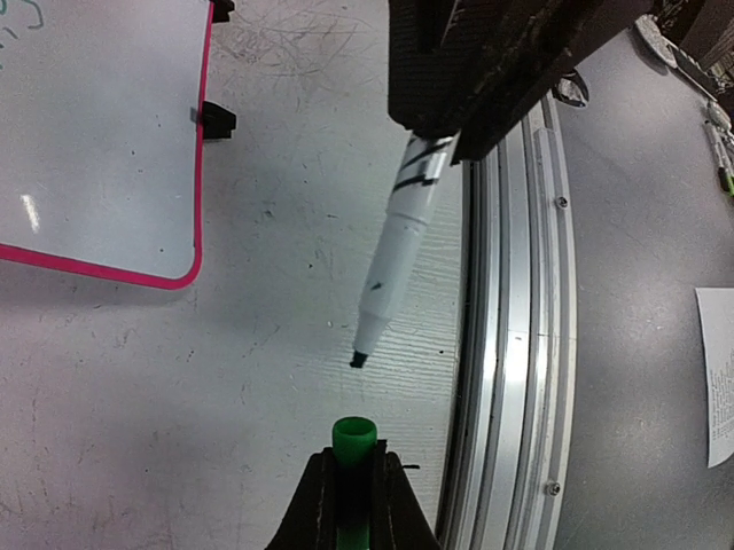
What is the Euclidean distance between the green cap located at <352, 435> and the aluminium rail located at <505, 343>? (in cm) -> About 21.8 centimetres apart.
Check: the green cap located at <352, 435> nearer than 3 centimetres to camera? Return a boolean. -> false
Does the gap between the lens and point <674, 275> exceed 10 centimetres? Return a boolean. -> true
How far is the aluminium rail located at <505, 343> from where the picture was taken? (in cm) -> I'd say 27.1 centimetres.
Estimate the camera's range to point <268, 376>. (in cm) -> The camera is 24.4 centimetres from point <268, 376>.
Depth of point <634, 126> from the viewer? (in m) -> It's 0.394 metres away.
